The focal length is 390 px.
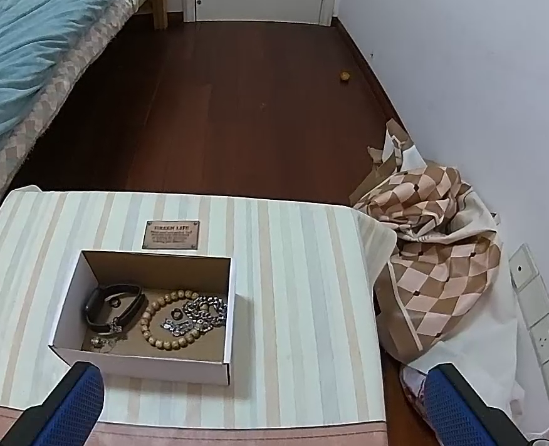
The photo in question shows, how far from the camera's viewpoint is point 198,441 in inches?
13.19

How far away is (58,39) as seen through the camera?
30.31 inches

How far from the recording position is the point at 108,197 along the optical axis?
0.541 meters

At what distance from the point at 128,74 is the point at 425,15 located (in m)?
1.337

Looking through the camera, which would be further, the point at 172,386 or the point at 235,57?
the point at 235,57

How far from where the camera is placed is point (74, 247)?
1.566 ft

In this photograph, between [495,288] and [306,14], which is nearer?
[495,288]

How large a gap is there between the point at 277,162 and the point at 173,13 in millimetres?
1536

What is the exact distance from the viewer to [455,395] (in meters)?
0.088

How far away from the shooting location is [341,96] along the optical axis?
165.6cm

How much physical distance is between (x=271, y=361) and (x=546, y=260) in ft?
2.088

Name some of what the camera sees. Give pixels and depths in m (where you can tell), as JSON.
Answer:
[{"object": "black strap bracelet", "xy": [113, 305]}, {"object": "table", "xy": [303, 281], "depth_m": 0.475}, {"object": "open white cardboard box", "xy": [140, 364], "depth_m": 0.334}, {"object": "silver chain", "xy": [206, 315]}, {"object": "wooden bead bracelet", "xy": [165, 324]}]

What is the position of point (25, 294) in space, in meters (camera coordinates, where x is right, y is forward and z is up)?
(-0.323, 0.421, -0.087)

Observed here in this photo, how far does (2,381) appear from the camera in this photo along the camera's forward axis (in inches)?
13.40

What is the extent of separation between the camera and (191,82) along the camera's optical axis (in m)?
1.637

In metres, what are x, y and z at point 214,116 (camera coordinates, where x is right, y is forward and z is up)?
(-0.231, 1.466, 0.420)

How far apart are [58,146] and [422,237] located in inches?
50.59

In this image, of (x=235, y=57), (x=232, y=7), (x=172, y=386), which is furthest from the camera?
(x=232, y=7)
